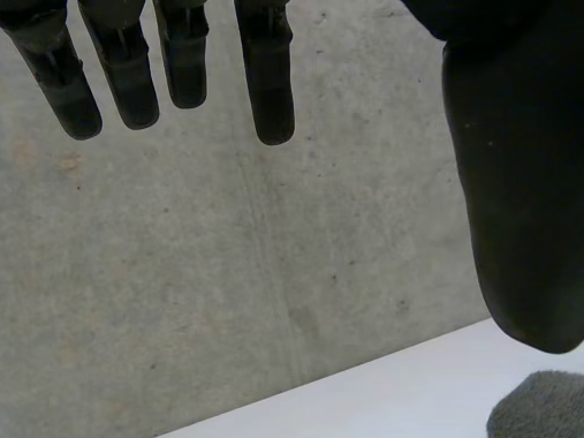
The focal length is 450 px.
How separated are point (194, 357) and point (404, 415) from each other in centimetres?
30.4

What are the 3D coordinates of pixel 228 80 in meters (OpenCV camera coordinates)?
(-0.097, -0.210, 0.696)

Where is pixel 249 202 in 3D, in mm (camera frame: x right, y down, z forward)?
(-66, -25, 695)

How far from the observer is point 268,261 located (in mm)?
699

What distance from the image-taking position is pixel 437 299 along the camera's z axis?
79.6cm

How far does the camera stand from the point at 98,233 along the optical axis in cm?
62.0

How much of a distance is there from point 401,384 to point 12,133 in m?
0.641

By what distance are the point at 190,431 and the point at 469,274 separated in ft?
1.780

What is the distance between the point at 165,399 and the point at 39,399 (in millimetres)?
168

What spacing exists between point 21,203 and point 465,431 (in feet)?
2.075

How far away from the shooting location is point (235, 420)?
622 millimetres

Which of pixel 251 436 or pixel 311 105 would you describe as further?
pixel 311 105

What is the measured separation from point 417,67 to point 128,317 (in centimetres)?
63.0

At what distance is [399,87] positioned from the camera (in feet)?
2.605

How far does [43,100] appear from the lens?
1.992 ft

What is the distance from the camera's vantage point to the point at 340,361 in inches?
28.64

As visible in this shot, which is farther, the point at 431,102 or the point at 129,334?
the point at 431,102

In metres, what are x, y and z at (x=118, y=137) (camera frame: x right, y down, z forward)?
(-0.247, -0.115, 0.638)

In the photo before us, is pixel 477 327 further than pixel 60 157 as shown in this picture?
Yes

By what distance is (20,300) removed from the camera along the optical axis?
582mm

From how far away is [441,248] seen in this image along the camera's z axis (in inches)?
31.68
